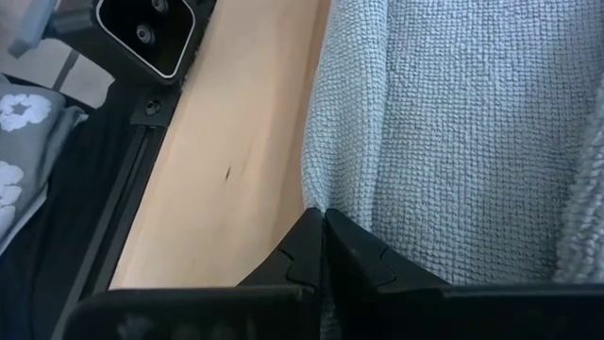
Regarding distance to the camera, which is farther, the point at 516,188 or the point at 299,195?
the point at 299,195

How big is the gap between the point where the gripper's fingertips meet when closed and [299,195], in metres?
0.016

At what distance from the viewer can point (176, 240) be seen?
0.127m

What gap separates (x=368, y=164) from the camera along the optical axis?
0.329 ft

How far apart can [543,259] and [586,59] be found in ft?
0.233

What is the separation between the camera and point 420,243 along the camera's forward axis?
0.312 feet

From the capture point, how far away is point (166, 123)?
0.151m

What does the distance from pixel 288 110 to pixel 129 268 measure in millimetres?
95

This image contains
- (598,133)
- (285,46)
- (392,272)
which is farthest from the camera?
(285,46)

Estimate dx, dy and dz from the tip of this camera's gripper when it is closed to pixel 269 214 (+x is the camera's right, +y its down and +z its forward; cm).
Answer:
(-2.2, -0.1, 0.9)

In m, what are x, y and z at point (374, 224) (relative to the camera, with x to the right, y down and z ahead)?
(0.024, 0.018, 0.100)

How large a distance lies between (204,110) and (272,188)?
57mm

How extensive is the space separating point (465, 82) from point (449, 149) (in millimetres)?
27

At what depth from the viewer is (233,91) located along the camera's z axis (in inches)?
5.78

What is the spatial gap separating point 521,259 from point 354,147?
2.31 inches

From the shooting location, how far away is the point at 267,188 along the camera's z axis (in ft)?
0.402

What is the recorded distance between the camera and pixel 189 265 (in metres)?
0.121

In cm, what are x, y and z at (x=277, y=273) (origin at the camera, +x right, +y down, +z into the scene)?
(-0.5, 2.1, 6.3)

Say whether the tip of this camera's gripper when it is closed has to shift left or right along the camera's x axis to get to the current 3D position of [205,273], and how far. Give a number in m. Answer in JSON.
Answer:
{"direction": "left", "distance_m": 0.047}

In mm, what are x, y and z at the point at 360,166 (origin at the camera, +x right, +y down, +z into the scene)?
(20, -1, 100)

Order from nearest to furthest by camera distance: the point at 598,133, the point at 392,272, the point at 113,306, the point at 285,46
the point at 113,306 → the point at 392,272 → the point at 598,133 → the point at 285,46

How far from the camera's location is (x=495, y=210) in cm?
9.4

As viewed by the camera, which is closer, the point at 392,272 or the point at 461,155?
the point at 392,272

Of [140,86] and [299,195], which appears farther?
[140,86]

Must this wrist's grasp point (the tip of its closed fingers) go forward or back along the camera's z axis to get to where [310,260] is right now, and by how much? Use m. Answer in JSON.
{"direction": "back", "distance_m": 0.041}

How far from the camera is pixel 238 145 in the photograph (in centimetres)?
13.5

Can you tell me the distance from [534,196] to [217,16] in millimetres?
169
